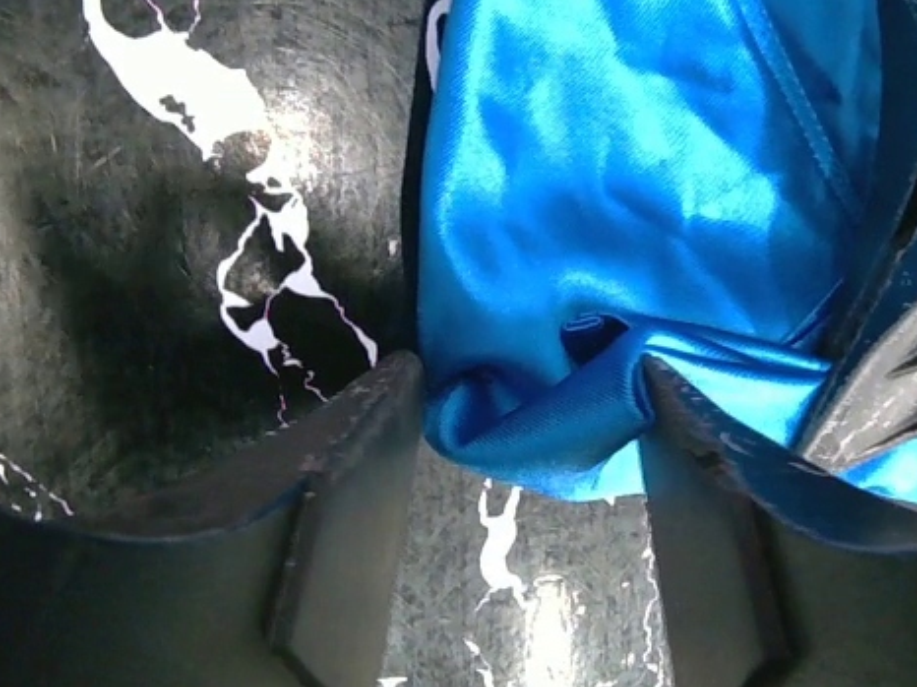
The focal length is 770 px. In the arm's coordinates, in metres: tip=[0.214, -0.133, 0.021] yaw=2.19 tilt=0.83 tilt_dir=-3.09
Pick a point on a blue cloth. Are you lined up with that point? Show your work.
Blue cloth: pixel (654, 124)
Where the gripper would land if it went straight down: (526, 374)
Gap right in the image ≈ 0.038 m
Gap up in the image ≈ 0.048 m
Image right, in the arm's axes = (cos(yaw), sin(yaw)) = (cos(2.19), sin(2.19)) = (-0.580, 0.814)
Image up, in the arm's axes = (-sin(yaw), cos(yaw)) = (-0.814, -0.580)
Move = gap right × image right + gap up × image up = 0.038 × (-0.580, 0.814) + 0.048 × (-0.814, -0.580) = (-0.061, 0.003) m
Goal = tip + move = (0.214, -0.133) + (-0.061, 0.003) = (0.153, -0.130) m
Length of the move = √((-0.061)² + 0.003²) = 0.061 m
Lined up (within 0.02 m)? 0.061 ≥ 0.02, so no
